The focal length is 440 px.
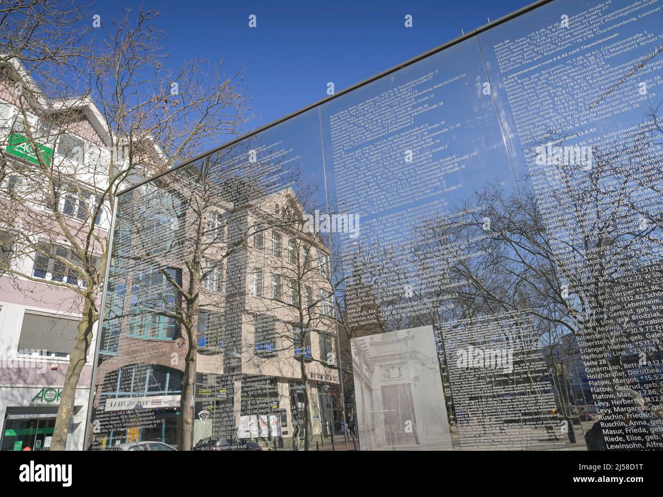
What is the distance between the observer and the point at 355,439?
3731mm

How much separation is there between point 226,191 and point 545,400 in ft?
14.1

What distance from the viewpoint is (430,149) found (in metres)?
4.27

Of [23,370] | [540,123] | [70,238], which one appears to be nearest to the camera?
[540,123]

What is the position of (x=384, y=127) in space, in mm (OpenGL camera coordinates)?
(555, 1284, -4680)

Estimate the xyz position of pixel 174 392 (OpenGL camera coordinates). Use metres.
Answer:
(-1.78, -1.63, -5.01)

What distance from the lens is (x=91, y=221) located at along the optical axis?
348 inches

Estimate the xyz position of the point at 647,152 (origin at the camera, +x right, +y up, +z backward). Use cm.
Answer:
(238, 73, -334)

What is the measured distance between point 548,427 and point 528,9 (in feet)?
12.3

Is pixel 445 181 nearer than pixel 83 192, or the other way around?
pixel 445 181

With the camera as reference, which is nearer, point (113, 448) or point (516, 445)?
point (516, 445)

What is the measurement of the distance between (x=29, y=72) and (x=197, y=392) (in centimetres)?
722

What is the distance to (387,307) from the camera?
3963mm

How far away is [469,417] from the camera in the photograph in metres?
3.28

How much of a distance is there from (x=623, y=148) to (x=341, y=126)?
2724mm

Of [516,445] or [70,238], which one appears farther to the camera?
[70,238]

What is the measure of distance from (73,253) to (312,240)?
6.51m

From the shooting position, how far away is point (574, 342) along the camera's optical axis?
123 inches

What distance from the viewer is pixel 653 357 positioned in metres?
2.88

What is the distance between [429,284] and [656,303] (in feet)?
5.15

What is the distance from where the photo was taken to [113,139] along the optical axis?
9927 mm

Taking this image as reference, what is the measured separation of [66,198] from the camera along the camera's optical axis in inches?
369

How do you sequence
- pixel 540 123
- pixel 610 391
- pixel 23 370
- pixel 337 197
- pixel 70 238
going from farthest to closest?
pixel 23 370 > pixel 70 238 > pixel 337 197 > pixel 540 123 > pixel 610 391
